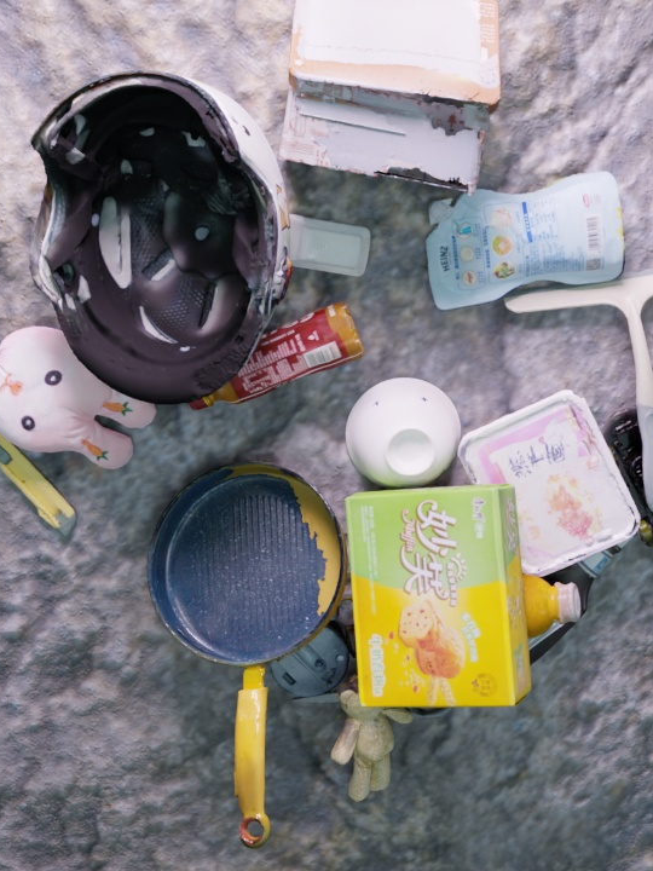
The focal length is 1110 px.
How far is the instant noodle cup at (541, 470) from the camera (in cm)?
112.5
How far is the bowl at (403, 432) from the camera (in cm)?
110.2
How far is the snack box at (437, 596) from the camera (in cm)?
107.4
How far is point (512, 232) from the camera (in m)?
1.052
